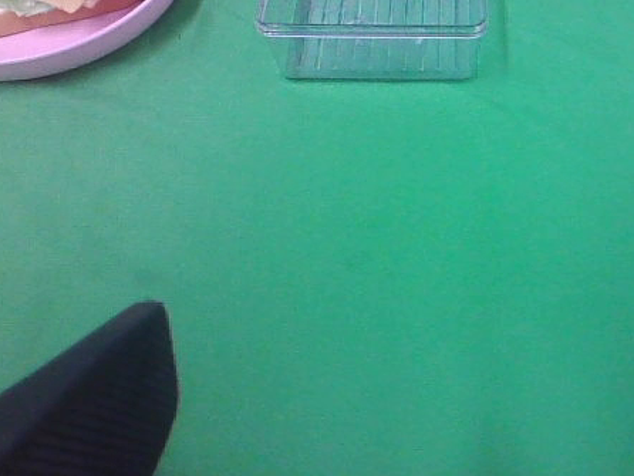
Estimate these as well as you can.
If I wanted my jaws lined up with the pink plate @ (49, 50), how far would I slide sideways (millimetres)?
Answer:
215 mm left
Looking down the gripper's axis, how far ahead of the tips is the pink plate @ (49, 50) (millimetres)?
Answer:
about 322 mm
